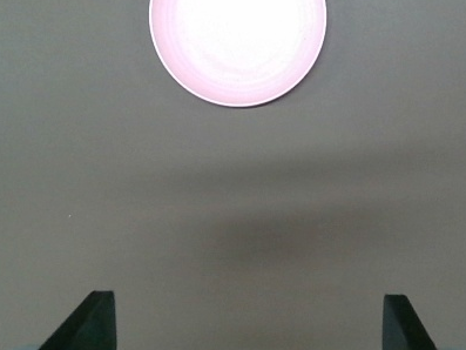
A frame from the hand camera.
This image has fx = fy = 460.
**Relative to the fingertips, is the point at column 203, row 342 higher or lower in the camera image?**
lower

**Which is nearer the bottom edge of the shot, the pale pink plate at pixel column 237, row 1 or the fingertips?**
the fingertips

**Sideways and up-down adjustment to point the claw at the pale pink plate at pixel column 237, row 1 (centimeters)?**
4 left, 18 up

